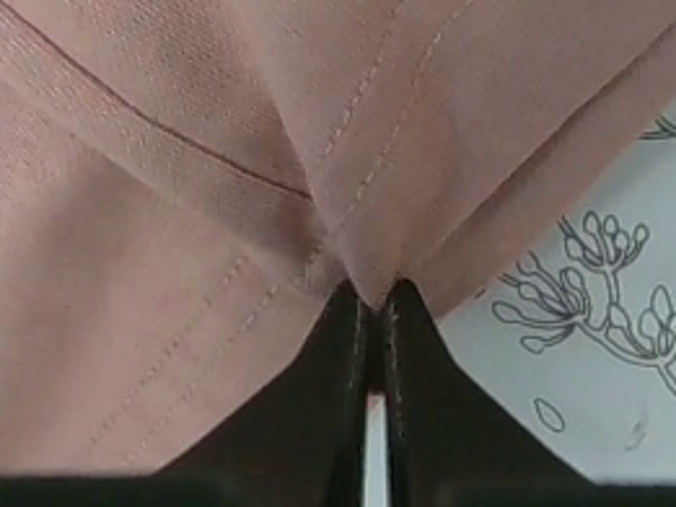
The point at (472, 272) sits 5.8 in from the camera.
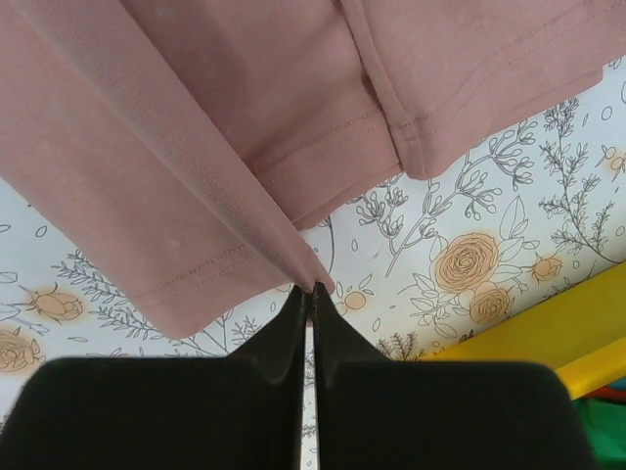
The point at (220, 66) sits 5.4 in from the camera.
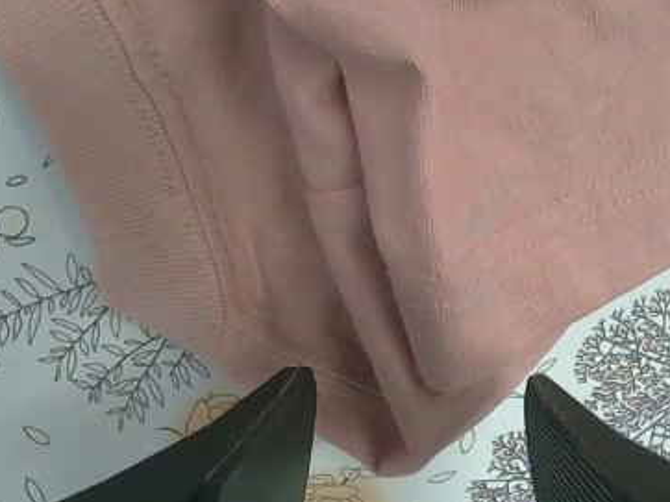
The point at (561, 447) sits 3.9 in from the camera.
